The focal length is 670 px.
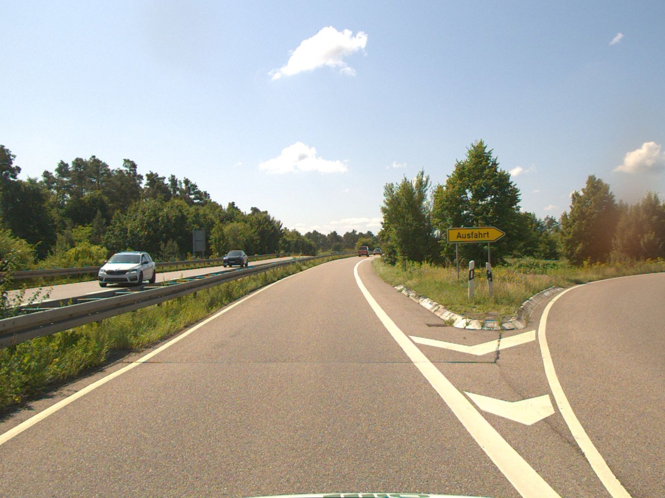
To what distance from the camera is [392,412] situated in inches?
259

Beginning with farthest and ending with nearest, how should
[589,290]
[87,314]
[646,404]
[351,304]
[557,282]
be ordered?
[557,282]
[589,290]
[351,304]
[87,314]
[646,404]

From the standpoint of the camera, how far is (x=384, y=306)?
18.6m

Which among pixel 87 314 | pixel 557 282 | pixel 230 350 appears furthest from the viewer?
pixel 557 282

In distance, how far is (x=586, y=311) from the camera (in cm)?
1695

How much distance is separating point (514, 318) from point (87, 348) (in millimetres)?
8556

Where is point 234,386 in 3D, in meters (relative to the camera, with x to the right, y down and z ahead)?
(-1.13, 1.53, 7.82)

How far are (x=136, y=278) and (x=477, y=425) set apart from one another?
85.8 feet

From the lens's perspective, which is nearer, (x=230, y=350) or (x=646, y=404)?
(x=646, y=404)

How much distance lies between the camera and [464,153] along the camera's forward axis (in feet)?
115

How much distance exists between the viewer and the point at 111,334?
34.6ft

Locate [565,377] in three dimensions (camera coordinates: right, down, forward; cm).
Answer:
(293, 154, 839)

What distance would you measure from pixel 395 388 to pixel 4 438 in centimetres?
400

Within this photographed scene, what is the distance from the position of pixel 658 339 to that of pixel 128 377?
9142 mm

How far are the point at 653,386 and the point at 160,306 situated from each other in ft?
34.8

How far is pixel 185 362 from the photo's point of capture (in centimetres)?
967

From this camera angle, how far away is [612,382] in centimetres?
806

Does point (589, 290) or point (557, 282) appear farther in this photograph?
point (557, 282)

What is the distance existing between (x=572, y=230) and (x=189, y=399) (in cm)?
6449

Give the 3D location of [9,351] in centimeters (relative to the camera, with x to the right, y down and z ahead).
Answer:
(-348, 106, 729)

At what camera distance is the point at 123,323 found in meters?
11.9

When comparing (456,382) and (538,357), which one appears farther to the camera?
(538,357)

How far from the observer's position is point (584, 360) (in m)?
9.62
